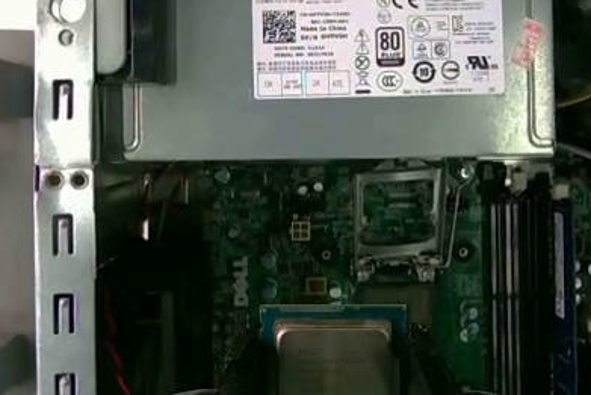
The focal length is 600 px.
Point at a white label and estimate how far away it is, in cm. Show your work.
Pixel: (351, 29)
Edges: (254, 30), (502, 26)
Span in pixels = √((502 − 254)² + (30 − 26)²) = 248 px
True span ≈ 7.7 cm
Distance from the camera = focal length × true span ÷ span in pixels = 600 × 7.7 ÷ 248 = 18.6 cm
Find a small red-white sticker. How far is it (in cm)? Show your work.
Pixel: (532, 32)
Edges: (521, 65), (537, 21)
Span in pixels = √((537 − 521)² + (65 − 21)²) = 47 px
True span ≈ 1.5 cm
Distance from the camera = focal length × true span ÷ span in pixels = 600 × 1.5 ÷ 47 = 19.1 cm
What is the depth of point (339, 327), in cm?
15.1
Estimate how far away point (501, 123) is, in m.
0.185
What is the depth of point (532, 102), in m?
0.186
